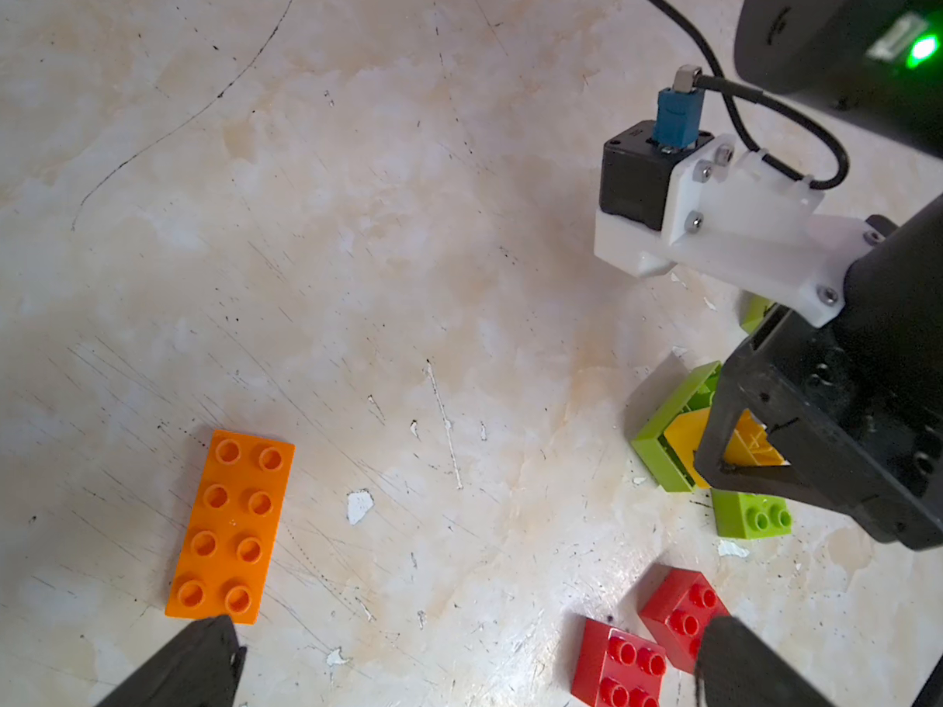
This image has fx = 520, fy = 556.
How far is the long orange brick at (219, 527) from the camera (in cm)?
18.7
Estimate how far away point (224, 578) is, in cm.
19.2
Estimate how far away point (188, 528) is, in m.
0.19
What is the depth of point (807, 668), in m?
0.28
